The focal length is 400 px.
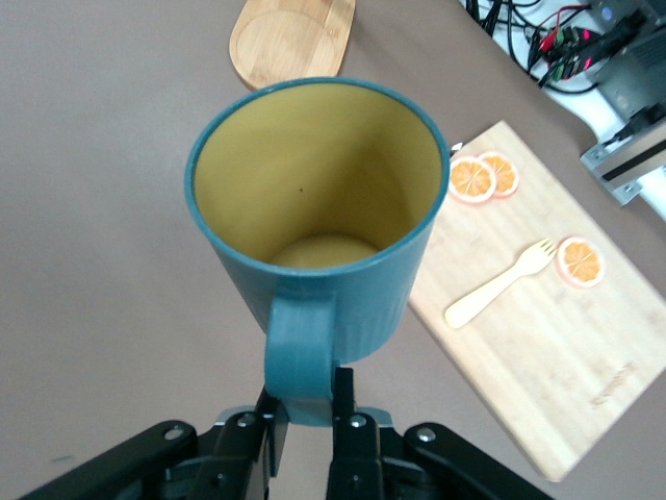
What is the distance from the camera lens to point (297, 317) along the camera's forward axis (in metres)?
0.111

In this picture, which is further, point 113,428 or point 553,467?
point 553,467

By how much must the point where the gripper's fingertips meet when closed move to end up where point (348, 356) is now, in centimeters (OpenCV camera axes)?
(1.5, -2.0, 0.2)

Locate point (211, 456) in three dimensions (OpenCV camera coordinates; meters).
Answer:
(-0.030, 0.048, 0.095)

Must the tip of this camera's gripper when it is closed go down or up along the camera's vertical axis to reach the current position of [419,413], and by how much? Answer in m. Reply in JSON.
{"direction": "down", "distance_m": 0.100}

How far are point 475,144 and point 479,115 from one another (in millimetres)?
56

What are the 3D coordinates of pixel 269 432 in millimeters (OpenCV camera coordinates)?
(-21, 54, 122)

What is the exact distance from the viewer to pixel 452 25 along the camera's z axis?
547 mm

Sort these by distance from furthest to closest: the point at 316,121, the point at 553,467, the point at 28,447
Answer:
the point at 553,467
the point at 28,447
the point at 316,121

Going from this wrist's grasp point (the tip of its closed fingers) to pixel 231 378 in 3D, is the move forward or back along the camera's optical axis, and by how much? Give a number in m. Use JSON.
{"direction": "forward", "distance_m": 0.235}

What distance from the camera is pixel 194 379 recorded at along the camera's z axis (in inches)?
15.54

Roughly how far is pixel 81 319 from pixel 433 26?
0.555 metres

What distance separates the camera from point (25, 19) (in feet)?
1.547

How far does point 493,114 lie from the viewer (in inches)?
20.39

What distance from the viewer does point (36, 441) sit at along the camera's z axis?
365 mm

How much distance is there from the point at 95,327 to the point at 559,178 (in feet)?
1.823

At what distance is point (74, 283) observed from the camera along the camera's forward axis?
1.323 ft

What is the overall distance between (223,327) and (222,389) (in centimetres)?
6.0

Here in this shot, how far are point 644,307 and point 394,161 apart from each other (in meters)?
0.462

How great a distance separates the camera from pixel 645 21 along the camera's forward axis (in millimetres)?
539

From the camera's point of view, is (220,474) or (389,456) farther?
(389,456)

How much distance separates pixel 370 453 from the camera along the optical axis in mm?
98

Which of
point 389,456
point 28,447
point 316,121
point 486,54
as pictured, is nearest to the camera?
point 389,456

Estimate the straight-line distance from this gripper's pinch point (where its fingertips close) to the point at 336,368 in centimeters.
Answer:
2.1

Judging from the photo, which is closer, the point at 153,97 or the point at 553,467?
the point at 553,467

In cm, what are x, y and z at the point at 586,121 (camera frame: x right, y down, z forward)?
(34.1, -18.1, 54.5)

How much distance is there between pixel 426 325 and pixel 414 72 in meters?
0.324
